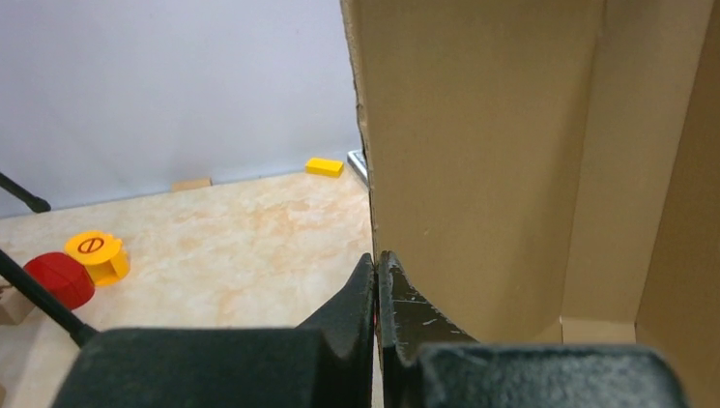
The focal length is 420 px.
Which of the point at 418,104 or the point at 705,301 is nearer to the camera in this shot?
the point at 418,104

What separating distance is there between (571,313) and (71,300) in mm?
453

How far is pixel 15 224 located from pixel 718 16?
2.289ft

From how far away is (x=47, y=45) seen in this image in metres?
0.47

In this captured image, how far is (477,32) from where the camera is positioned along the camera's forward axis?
20.0 cm

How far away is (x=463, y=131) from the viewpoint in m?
0.22

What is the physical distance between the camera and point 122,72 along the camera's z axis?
0.51 m

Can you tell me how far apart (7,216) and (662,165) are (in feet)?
2.32

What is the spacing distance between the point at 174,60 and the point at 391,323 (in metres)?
0.53

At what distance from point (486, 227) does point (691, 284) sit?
0.513ft

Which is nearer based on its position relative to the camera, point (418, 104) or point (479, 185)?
point (418, 104)

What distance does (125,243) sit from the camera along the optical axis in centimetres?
49.2

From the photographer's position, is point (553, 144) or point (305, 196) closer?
point (553, 144)

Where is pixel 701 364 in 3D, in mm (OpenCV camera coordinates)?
(239, 112, 277)

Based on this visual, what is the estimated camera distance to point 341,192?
572 mm

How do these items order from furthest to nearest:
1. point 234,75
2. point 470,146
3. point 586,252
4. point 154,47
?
point 234,75, point 154,47, point 586,252, point 470,146

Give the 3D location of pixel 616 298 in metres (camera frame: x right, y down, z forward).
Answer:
(0.200, 0.073, 0.313)

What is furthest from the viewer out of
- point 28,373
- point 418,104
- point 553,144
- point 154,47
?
point 154,47

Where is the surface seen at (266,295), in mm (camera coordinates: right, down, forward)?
(-94, 92, 426)

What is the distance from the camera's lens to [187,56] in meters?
0.52

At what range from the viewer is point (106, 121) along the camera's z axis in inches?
21.12

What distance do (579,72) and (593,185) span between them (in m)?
0.09

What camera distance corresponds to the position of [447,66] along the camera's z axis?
0.20 m
